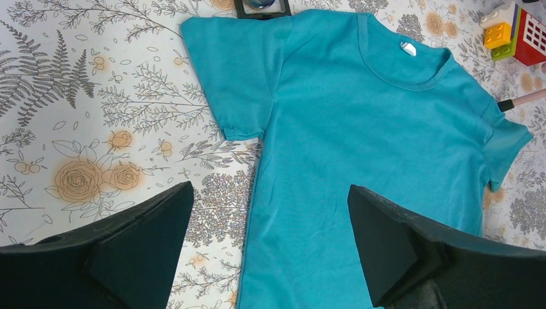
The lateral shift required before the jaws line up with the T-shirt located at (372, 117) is 14.5 centimetres right.
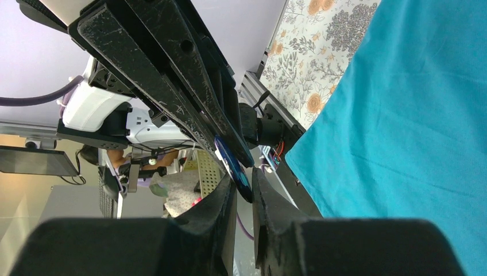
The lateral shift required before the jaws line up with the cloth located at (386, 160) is 20.0 centimetres right.
